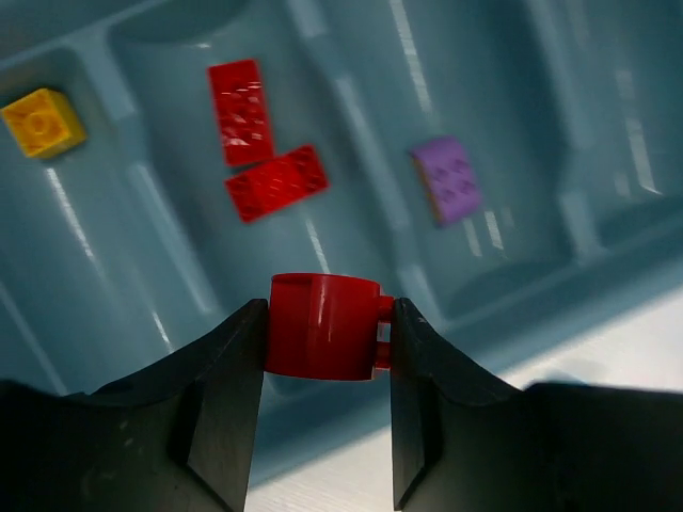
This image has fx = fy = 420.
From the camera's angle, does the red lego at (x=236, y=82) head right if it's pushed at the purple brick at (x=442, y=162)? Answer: yes
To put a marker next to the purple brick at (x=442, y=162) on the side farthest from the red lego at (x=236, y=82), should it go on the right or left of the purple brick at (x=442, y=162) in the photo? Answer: right
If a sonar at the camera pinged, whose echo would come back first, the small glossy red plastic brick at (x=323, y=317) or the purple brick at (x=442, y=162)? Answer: the small glossy red plastic brick
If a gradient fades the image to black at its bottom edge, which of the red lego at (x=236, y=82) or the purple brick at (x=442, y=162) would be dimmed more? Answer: the purple brick
